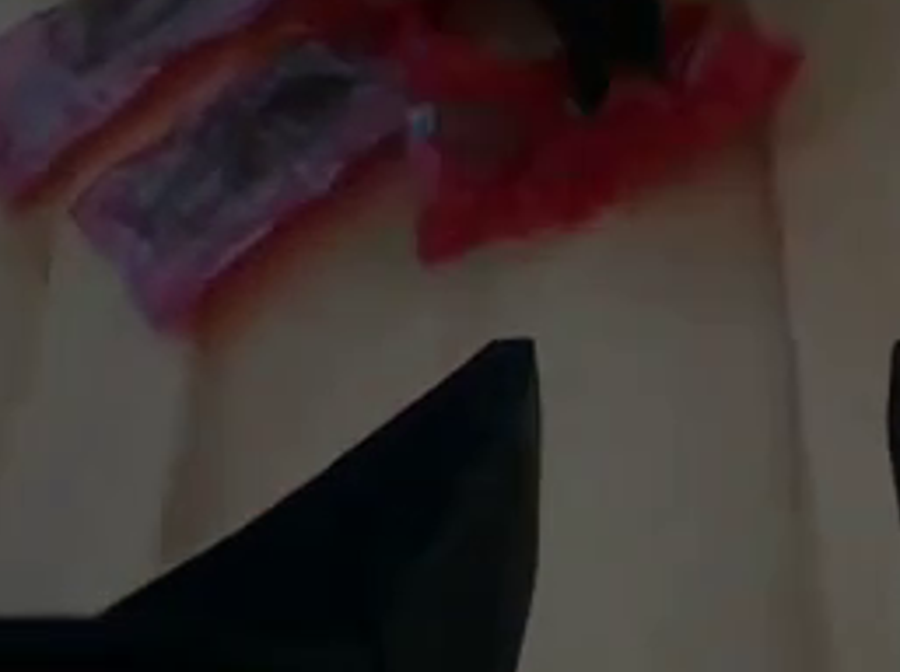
Please estimate the real-world length of the small shiny red candy packet at (x=176, y=215), taking its longest visible dimension. Use a full sentence. The object referred to as the small shiny red candy packet at (x=176, y=215) is roughly 3.1 inches long.
How far is the shiny bright red candy packet at (x=527, y=166) from the small shiny red candy packet at (x=176, y=215)? Reply in plain English. Straight-line distance, the shiny bright red candy packet at (x=527, y=166) to the small shiny red candy packet at (x=176, y=215): 3.5 inches.
Estimate how far from the lens the small shiny red candy packet at (x=176, y=215) is. Use a full sentence. The depth at the small shiny red candy packet at (x=176, y=215) is 11.0 inches.
